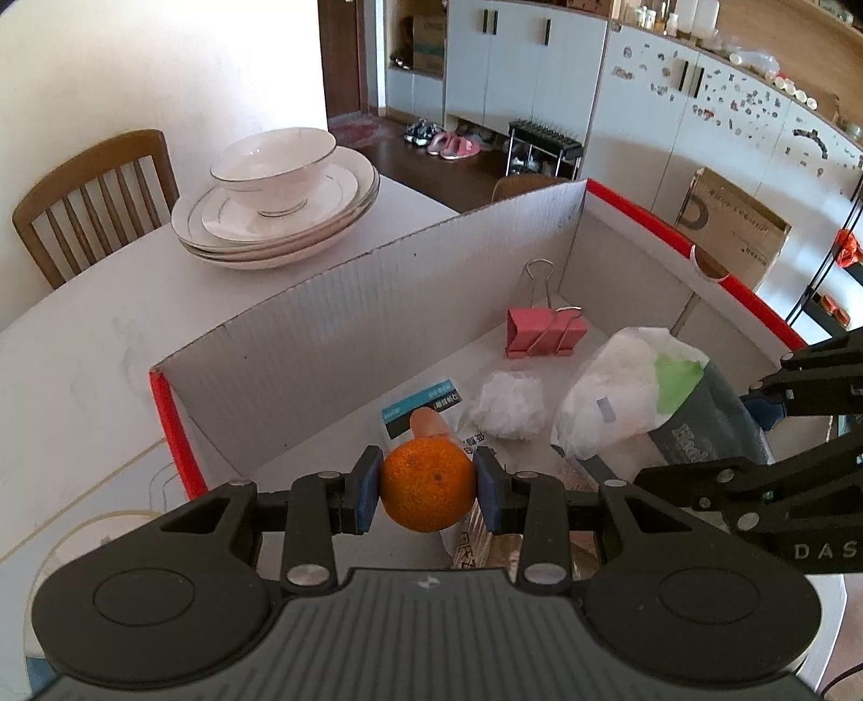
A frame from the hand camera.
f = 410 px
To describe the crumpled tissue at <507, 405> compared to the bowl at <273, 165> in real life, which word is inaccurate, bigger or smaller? bigger
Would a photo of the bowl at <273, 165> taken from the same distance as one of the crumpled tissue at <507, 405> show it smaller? no
